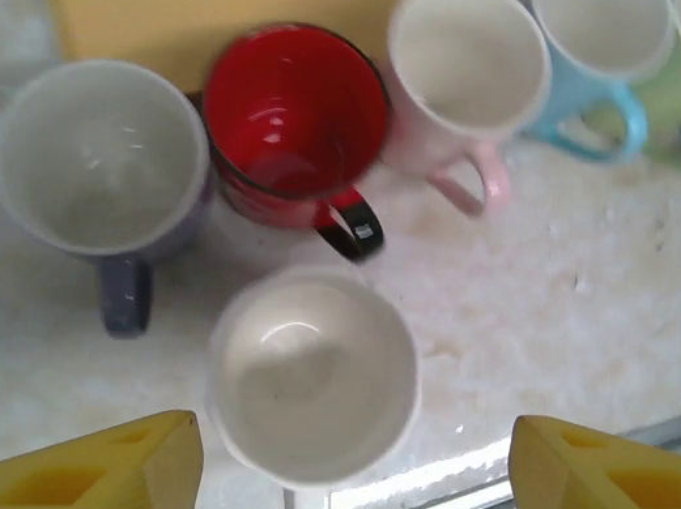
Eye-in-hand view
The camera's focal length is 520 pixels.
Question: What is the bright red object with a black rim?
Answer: A mug

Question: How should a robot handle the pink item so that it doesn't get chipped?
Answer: Grip it gently and avoid knocks

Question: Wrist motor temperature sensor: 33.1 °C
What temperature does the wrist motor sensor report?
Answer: 33.1 °C

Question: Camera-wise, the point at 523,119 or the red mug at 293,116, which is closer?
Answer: Looks like the point at 523,119.

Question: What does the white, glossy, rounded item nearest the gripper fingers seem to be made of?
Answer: It seems to be made of glazed ceramic.

